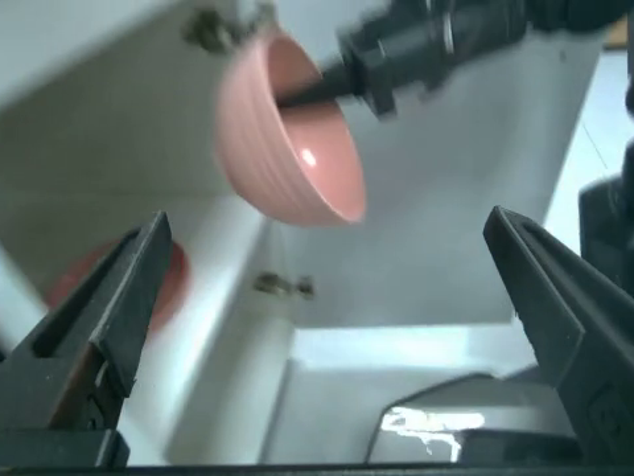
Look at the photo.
Question: The spot at (325,91) — depth (inches)?
Answer: approximately 13.3 in

Question: The spot at (204,337) — depth (inches)?
Answer: approximately 17.8 in

Question: The spot at (399,451) — depth (inches)?
Answer: approximately 29.4 in

